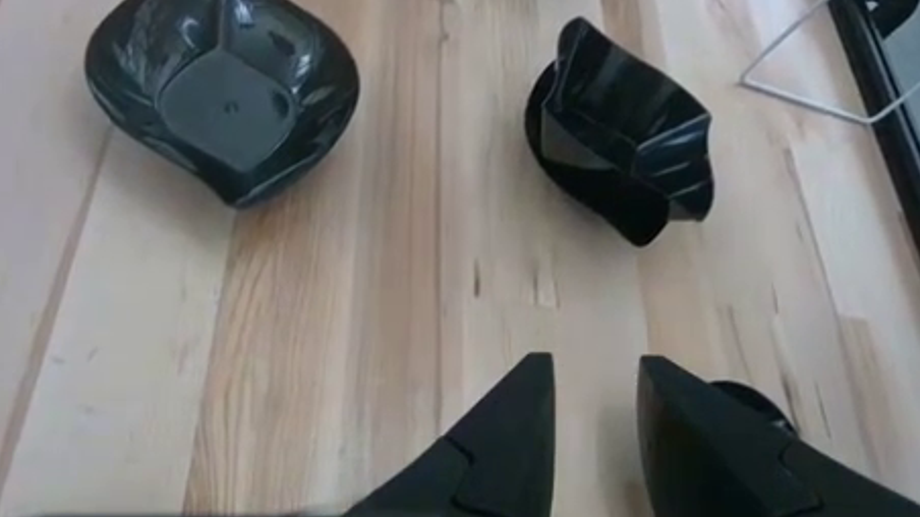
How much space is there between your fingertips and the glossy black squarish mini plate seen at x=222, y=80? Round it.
21 cm

